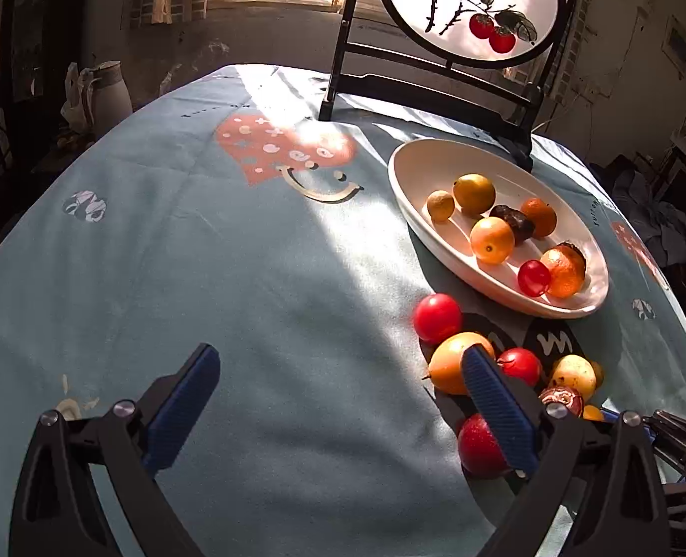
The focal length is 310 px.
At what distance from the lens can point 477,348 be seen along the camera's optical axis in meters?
0.106

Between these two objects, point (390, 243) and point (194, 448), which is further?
point (390, 243)

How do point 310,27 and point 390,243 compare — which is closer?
point 390,243

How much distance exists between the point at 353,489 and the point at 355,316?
0.102 m

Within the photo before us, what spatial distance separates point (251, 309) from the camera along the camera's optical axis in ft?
0.572

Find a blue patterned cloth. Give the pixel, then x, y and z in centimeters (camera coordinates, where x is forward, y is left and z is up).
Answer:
(190, 267), at (18.1, 9.8, 0.6)

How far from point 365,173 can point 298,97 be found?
0.776ft

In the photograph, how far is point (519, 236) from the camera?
0.814ft

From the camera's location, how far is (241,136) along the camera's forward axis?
0.941 feet

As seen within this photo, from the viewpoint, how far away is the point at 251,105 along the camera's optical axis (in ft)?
1.170

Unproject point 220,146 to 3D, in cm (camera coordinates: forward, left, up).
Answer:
(26.7, 12.3, 13.0)

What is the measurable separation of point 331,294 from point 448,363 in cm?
8.4

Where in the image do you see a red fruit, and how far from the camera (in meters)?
(477, 444), 0.123 meters

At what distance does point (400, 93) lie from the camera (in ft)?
1.359

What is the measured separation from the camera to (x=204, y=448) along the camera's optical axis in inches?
4.73

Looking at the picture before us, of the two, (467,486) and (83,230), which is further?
(83,230)

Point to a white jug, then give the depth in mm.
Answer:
(108, 92), 527 mm

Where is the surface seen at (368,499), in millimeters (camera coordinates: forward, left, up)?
(119, -13, -108)

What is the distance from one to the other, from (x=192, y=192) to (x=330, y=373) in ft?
0.584

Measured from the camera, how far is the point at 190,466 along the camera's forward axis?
0.113m
